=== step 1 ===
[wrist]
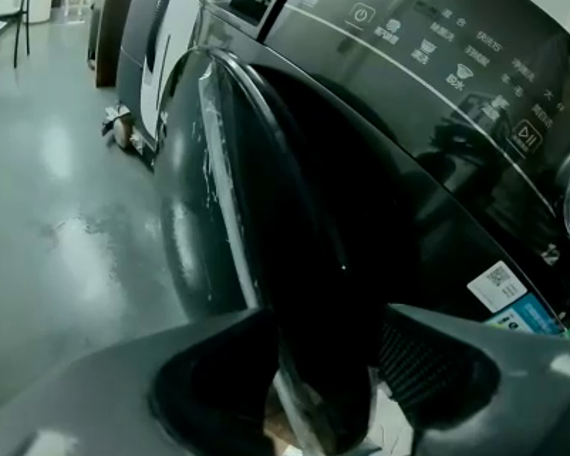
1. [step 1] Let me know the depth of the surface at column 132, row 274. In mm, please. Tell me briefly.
Approximately 626 millimetres.
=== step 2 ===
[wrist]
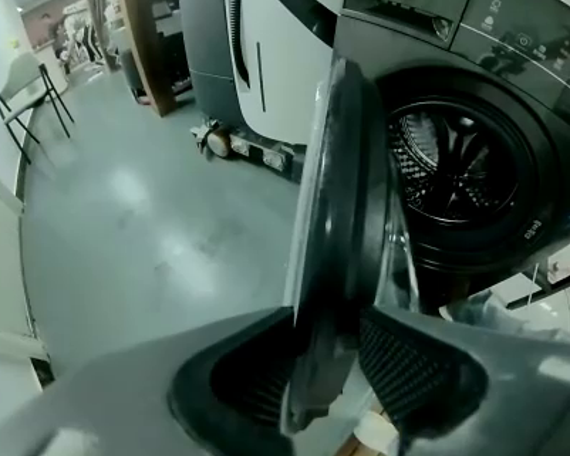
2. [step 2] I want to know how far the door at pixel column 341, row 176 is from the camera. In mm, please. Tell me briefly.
Roughly 89 millimetres.
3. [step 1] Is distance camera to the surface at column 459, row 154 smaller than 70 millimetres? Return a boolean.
False
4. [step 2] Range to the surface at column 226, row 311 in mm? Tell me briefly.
The depth is 703 millimetres.
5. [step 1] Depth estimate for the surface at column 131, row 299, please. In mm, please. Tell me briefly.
Estimated at 587 millimetres.
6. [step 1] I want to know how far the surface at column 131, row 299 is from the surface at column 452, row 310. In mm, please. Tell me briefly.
Around 757 millimetres.
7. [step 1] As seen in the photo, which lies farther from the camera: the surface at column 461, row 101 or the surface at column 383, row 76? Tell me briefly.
The surface at column 383, row 76 is the farther one.
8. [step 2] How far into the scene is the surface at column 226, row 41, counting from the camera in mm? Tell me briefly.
I'd say 523 millimetres.
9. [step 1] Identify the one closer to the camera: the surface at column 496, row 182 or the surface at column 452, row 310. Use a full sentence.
The surface at column 496, row 182 is closer to the camera.
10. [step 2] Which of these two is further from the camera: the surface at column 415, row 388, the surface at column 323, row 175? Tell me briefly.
The surface at column 323, row 175 is the farther one.
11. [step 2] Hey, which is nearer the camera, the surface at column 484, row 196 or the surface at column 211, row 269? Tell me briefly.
The closer one is the surface at column 484, row 196.
